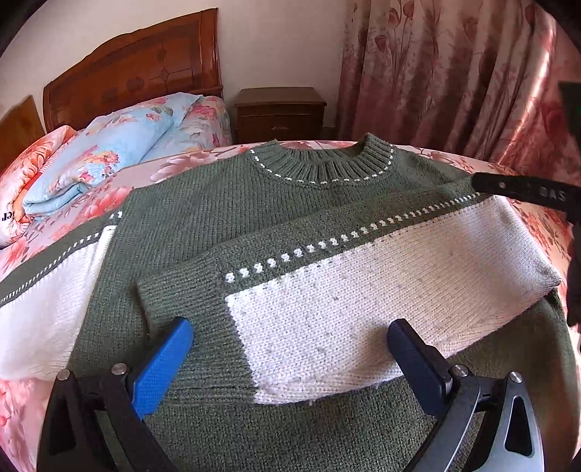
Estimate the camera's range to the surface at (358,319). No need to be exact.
Approximately 4 in.

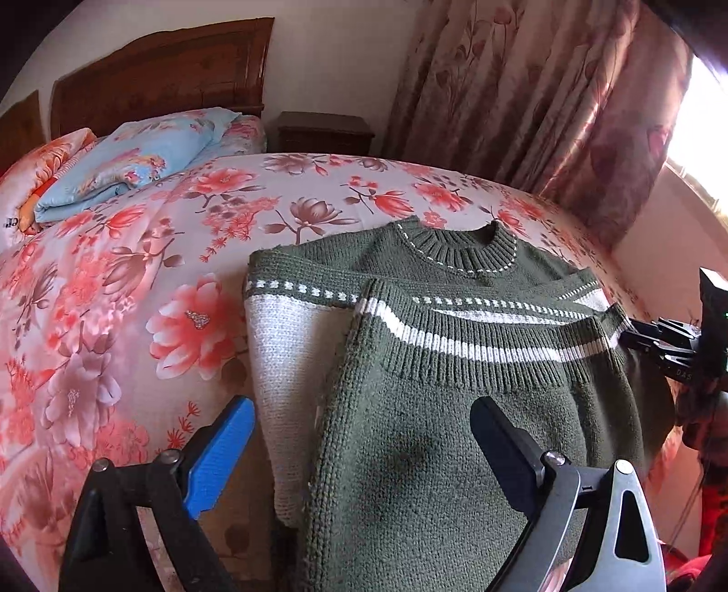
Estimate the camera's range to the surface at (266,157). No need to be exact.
Approximately 13 in.

